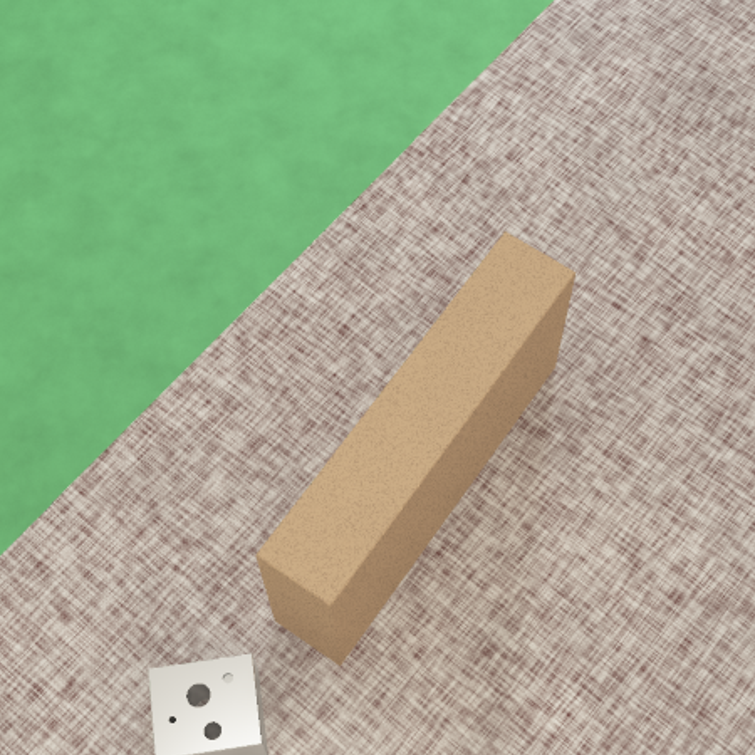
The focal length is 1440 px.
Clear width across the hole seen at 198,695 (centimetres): 1.4
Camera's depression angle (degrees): 65
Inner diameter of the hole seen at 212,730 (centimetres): 1.0
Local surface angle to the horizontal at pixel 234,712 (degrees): 0
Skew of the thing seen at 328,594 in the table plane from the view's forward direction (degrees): 37
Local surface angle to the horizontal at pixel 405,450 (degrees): 0
